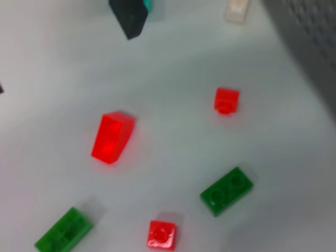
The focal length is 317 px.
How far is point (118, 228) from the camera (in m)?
0.206
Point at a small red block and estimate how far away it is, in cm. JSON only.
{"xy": [225, 100], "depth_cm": 21.9}
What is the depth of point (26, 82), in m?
0.255
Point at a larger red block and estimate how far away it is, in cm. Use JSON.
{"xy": [111, 137], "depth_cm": 21.3}
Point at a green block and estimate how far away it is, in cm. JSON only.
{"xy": [225, 190], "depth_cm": 20.1}
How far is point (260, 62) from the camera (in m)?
0.244
